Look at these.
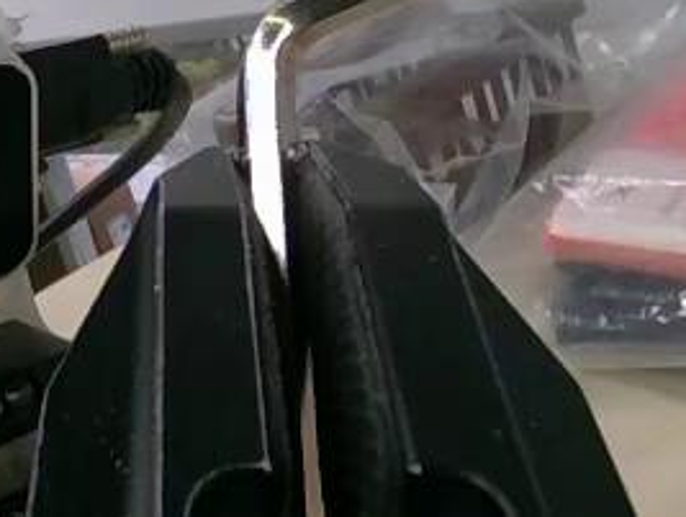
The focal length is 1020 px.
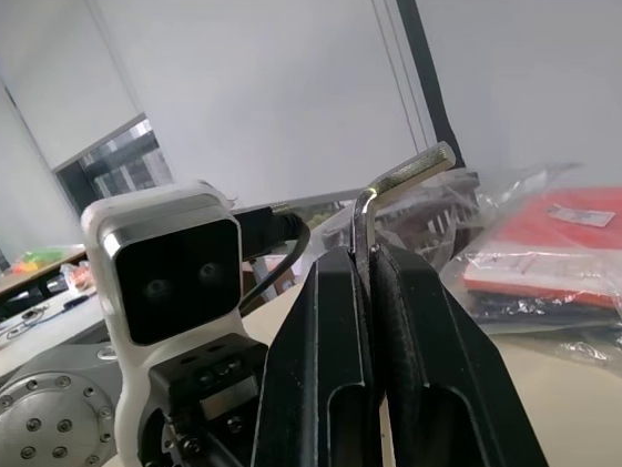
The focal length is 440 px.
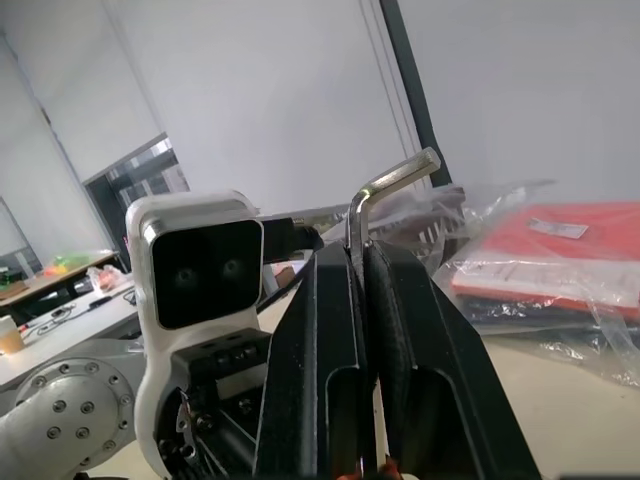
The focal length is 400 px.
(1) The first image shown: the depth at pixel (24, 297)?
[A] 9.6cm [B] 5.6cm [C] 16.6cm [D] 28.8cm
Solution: C
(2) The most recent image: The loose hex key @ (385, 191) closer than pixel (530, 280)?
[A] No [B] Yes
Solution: B
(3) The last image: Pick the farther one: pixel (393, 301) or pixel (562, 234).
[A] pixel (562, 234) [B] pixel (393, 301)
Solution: A
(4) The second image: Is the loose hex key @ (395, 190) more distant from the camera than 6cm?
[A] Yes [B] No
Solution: A
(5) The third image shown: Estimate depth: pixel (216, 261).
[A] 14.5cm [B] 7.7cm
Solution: A
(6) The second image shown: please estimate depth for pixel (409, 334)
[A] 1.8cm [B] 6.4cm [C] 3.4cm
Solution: B
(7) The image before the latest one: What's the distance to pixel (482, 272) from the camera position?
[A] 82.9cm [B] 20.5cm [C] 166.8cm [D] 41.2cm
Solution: D
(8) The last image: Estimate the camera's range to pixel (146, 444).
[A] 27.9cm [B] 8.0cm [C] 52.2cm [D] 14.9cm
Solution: D
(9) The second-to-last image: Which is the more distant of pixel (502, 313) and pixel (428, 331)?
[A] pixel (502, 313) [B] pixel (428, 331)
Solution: A
